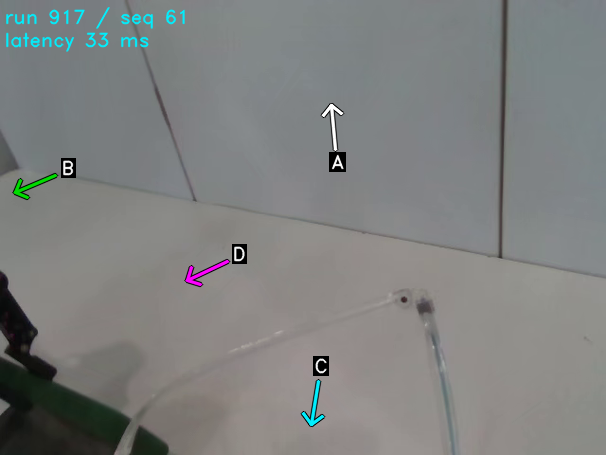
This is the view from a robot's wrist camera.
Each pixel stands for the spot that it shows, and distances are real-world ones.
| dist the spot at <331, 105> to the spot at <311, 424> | 0.297 m |
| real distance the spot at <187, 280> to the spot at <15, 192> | 0.458 m |
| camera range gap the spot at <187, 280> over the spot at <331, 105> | 0.085 m |
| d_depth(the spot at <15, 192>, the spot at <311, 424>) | 0.484 m |
